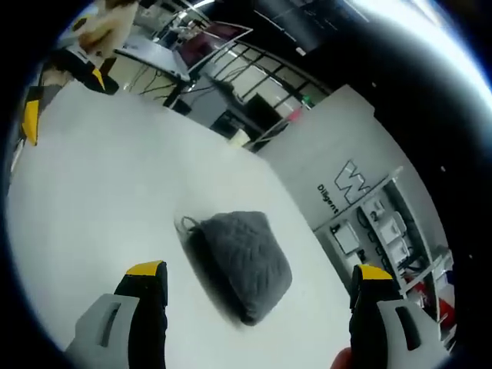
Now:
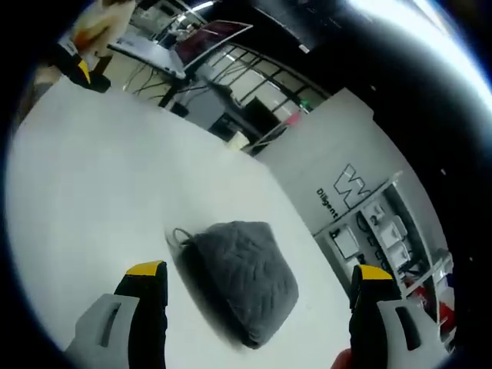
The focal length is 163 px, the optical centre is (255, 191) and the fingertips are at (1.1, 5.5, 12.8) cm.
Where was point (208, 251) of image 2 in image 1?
[211, 236]
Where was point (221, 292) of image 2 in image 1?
[222, 271]
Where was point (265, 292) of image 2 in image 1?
[260, 271]
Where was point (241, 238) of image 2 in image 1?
[241, 226]
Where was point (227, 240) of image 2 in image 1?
[227, 227]
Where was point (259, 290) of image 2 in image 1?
[255, 269]
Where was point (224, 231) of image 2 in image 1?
[225, 219]
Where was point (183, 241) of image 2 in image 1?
[190, 228]
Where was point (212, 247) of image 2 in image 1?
[214, 232]
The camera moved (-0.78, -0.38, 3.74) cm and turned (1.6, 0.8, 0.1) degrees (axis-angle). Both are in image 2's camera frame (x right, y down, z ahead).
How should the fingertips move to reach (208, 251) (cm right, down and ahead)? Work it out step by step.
Match in image 1: (211, 236)
Lens distortion: too large to triangulate
Depth ≈ 17.9 cm
Right of the camera ≈ -5.6 cm
Down from the camera ≈ 7.1 cm
From the fingertips = (right, down, depth) − fingertips = (-5.6, 7.1, 17.9) − (1.1, 5.5, 12.8) = (-6.7, 1.6, 5.1) cm
Between the fingers? no
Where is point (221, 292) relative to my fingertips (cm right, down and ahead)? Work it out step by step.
Match in image 1: (222, 271)
Lens distortion: too large to triangulate
Depth ≈ 16.6 cm
Right of the camera ≈ -4.2 cm
Down from the camera ≈ 12.1 cm
From the fingertips = (right, down, depth) − fingertips = (-4.2, 12.1, 16.6) − (1.1, 5.5, 12.8) = (-5.3, 6.6, 3.8) cm
Between the fingers? no
